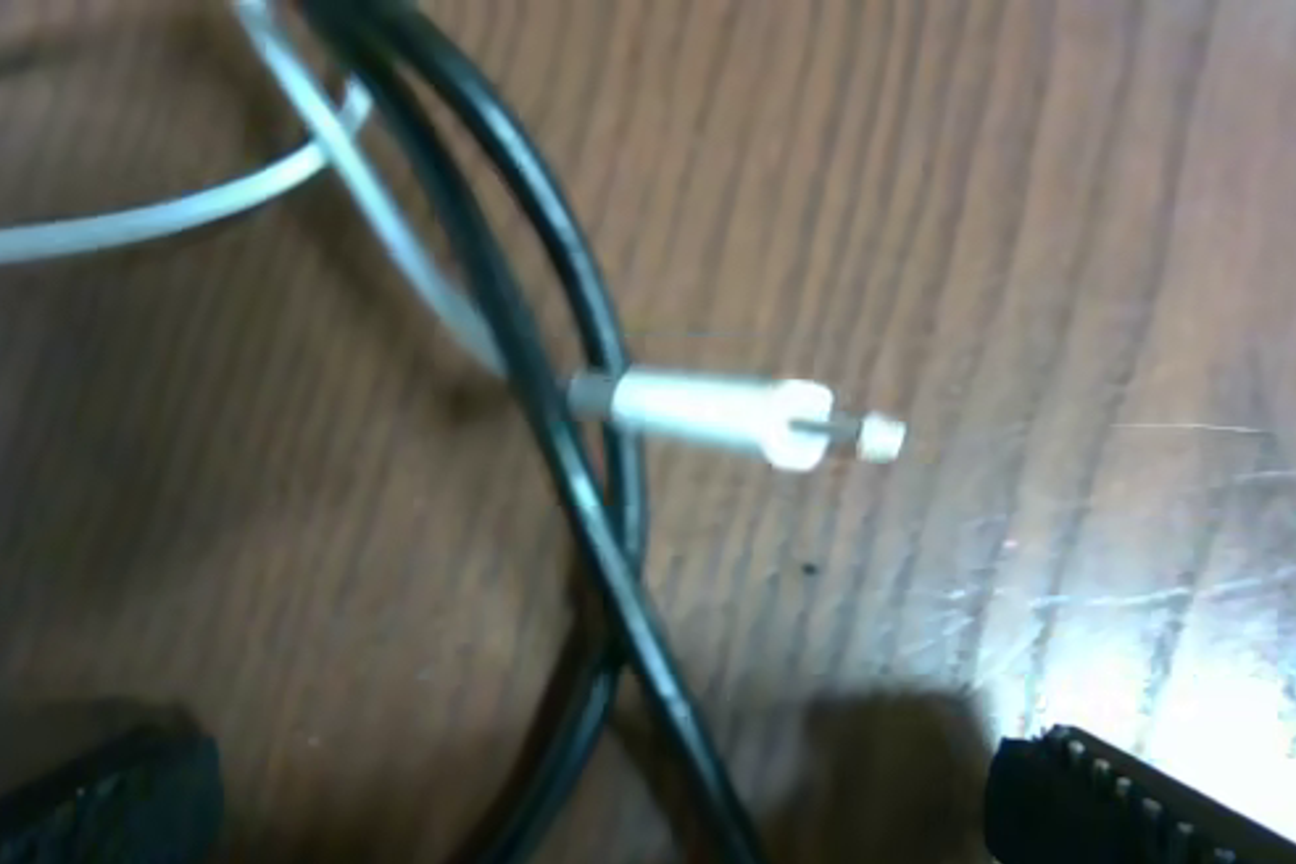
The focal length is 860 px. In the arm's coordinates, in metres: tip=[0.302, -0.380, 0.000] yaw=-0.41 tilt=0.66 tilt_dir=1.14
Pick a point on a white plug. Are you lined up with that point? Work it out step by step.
White plug: pixel (728, 417)
Going straight down, the gripper lands at: (600, 772)
Error right in the picture ≈ 0.013 m
Error up in the picture ≈ 0.037 m
Picture right, in the arm's axes = (cos(yaw), sin(yaw)) = (cos(-0.41), sin(-0.41)) = (0.917, -0.399)
Picture up, in the arm's axes = (-sin(yaw), cos(yaw)) = (0.399, 0.917)
Move = error right × picture right + error up × picture up = 0.013 × (0.917, -0.399) + 0.037 × (0.399, 0.917) = (0.027, 0.029) m
New position = tip + move = (0.302, -0.380) + (0.027, 0.029) = (0.329, -0.351) m
Distance to move = √(0.027² + 0.029²) = 0.040 m
Lined up (within 0.02 m)? 0.040 ≥ 0.02, so no
